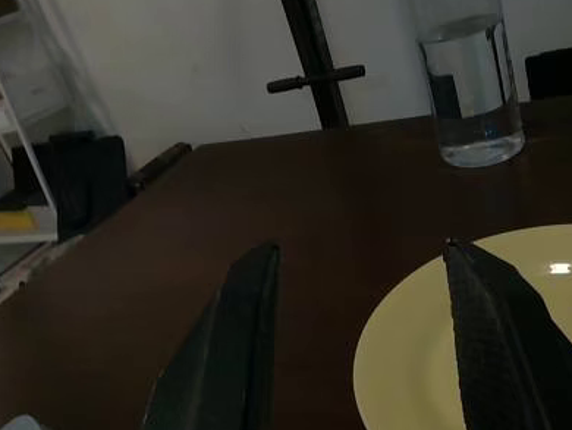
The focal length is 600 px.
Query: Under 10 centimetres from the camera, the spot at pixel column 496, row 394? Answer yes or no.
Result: yes
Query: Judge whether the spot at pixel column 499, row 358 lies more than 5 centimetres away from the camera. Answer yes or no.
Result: yes
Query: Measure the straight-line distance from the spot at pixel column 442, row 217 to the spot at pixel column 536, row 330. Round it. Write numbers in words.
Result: thirty-eight centimetres
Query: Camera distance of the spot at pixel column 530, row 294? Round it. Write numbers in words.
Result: nine centimetres
